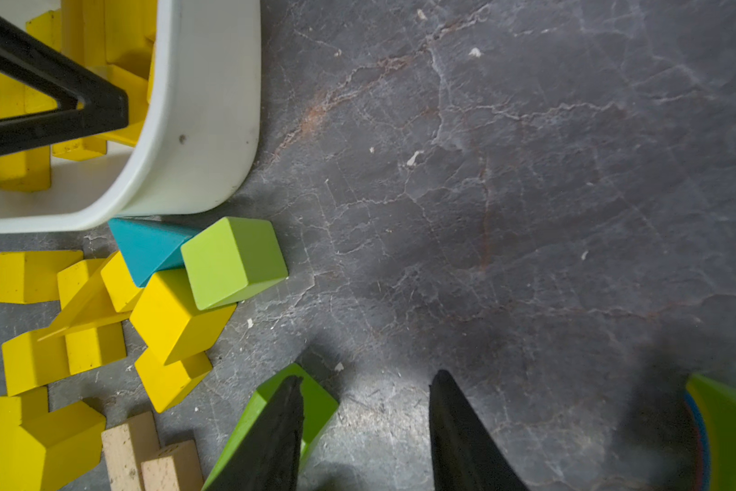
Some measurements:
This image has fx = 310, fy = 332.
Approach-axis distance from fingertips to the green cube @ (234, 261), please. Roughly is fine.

approx. 5 centimeters

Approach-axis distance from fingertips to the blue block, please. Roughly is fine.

approx. 7 centimeters

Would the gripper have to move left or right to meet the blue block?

left

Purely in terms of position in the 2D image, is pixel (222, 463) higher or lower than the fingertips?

lower

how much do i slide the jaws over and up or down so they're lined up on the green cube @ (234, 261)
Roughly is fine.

5 centimeters left / 2 centimeters up

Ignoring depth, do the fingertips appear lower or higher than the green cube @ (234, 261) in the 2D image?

lower

